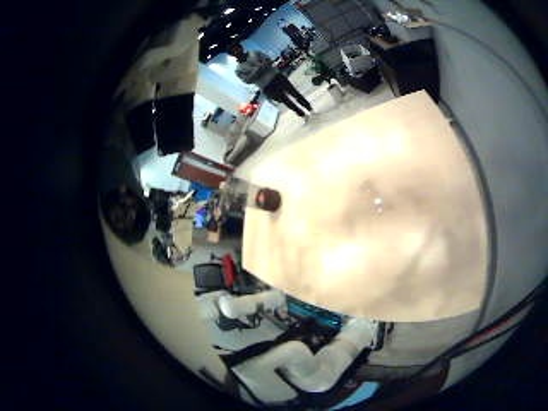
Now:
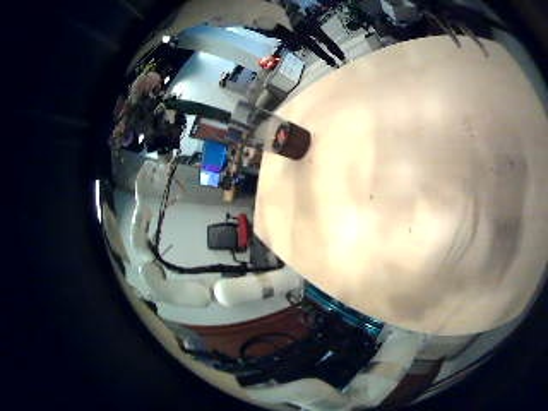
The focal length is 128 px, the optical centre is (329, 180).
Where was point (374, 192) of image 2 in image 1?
[315, 232]
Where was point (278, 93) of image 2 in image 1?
[255, 138]
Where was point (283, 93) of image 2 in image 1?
[260, 138]
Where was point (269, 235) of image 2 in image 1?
[256, 268]
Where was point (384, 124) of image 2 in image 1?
[319, 193]
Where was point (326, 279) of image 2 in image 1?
[298, 289]
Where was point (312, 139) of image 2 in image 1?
[283, 197]
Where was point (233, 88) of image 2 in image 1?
[215, 129]
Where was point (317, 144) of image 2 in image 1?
[287, 200]
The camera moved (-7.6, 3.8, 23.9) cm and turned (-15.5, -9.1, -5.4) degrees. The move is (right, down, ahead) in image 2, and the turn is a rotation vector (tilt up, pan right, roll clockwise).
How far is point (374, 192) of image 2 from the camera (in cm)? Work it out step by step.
Match in image 1: (315, 232)
Lens distortion: small
Without the rotation = (315, 232) rotated by (15.5, 9.1, 5.4) degrees = (333, 194)
Disparity in x = 333 - 374 = -41 px
Pixels from centre = 333 - 329 = 4 px
Depth = (focal length × move right - pixels from centre × move ahead) / disparity = (128 × (-7.6) - 4 × 23.9) / (-41) = (-972.8 - 95.6) / (-41) = -1068.4 / (-41) = 26.1 cm
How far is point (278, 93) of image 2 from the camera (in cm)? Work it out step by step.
Match in image 1: (255, 138)
Lens distortion: too large to triangulate
Depth ≈ 240.3 cm
